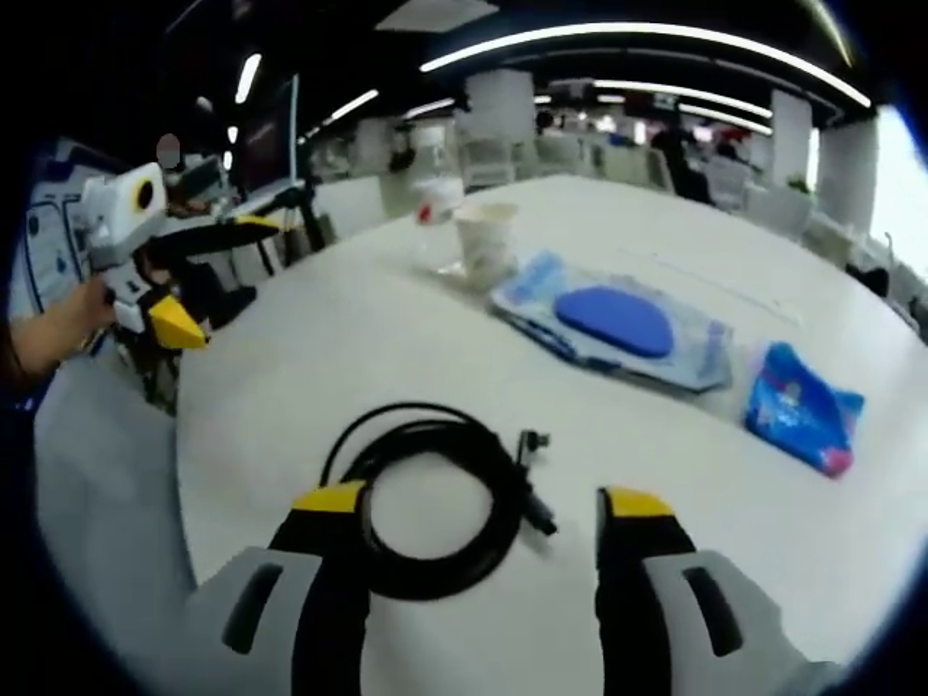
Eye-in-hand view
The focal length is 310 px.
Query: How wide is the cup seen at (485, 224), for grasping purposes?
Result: 2.0 inches
